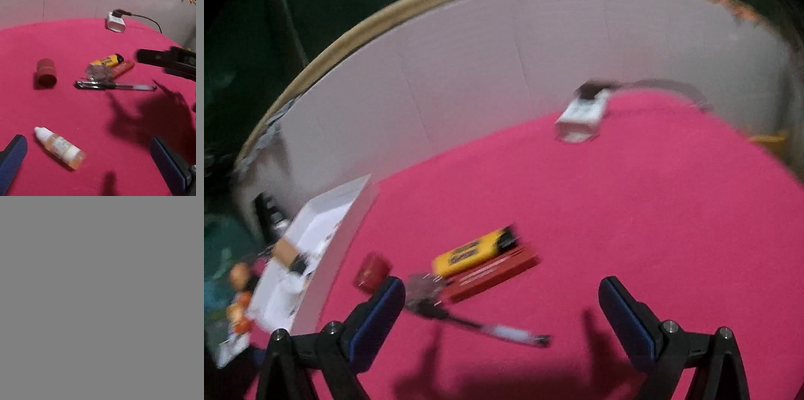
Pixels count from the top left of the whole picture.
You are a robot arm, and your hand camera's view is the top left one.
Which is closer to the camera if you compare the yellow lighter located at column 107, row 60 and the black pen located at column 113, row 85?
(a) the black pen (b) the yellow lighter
(a)
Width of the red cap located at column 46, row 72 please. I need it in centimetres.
2.7 centimetres
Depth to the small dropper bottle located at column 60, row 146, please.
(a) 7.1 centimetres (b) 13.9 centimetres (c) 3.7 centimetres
(b)
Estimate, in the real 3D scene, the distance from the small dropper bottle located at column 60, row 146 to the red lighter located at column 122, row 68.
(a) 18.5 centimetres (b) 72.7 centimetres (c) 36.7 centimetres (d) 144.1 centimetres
(a)
